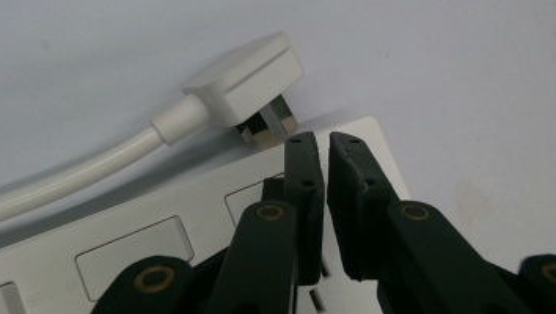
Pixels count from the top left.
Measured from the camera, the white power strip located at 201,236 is 11 cm away.
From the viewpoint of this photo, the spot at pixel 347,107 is 15 cm away.
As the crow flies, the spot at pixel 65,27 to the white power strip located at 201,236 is 10 cm.
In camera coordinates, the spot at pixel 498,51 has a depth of 18 cm.
